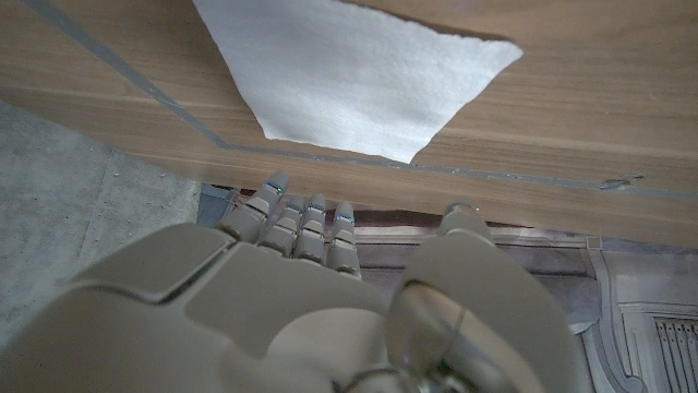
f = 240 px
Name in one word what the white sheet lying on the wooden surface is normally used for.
Wiping
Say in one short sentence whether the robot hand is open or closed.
The robot hand is open, with its thumb apart from its fingers.
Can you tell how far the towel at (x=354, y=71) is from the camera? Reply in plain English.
It's 5.6 in away.
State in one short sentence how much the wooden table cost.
The photo doesn't show what the table cost, so I can't tell.
